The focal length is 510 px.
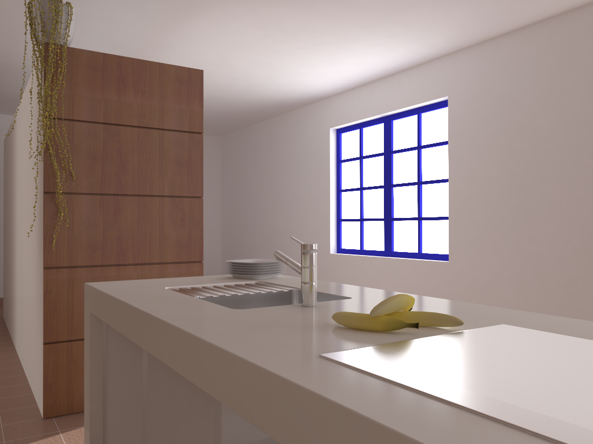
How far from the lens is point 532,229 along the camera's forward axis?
3.76 meters

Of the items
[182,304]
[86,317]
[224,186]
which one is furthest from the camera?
[224,186]

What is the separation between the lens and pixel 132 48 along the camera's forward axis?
426 centimetres

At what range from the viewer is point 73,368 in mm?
2791

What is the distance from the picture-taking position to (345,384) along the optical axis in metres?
0.71

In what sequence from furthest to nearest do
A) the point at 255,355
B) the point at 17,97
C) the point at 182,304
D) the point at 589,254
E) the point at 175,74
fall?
the point at 17,97, the point at 589,254, the point at 175,74, the point at 182,304, the point at 255,355

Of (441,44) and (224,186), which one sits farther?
(224,186)

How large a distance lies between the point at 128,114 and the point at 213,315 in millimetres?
2054

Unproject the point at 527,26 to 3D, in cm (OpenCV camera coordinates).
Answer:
(171, -144, 380)

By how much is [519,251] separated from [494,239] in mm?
227

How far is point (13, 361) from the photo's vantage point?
12.7 feet

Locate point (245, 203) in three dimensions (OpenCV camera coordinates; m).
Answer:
(-0.76, -0.28, 7.66)

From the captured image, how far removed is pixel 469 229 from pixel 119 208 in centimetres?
277

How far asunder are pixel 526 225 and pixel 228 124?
185 inches

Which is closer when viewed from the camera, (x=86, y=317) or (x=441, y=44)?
(x=86, y=317)

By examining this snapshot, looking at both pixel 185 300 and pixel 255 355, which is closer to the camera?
pixel 255 355

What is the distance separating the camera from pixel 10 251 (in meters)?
4.89

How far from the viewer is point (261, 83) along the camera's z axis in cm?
530

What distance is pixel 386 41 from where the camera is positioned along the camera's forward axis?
13.5 ft

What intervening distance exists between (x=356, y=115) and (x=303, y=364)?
4.90m

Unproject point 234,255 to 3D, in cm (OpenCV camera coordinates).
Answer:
(-95, 52, 795)

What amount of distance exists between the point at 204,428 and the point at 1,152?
6.83 m

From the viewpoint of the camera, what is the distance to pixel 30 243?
3268mm
